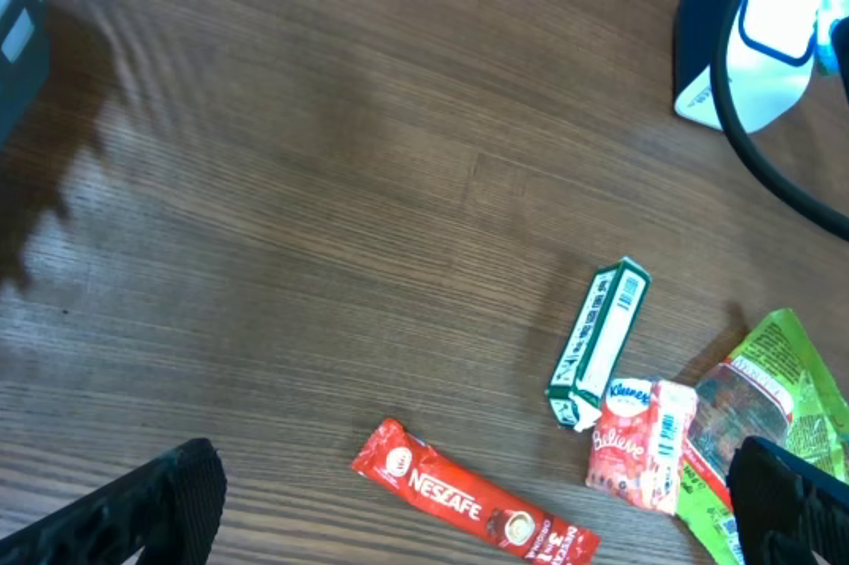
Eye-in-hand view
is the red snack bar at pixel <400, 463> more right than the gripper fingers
No.
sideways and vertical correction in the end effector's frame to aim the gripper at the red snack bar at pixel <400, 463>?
Left 42 mm; down 134 mm.
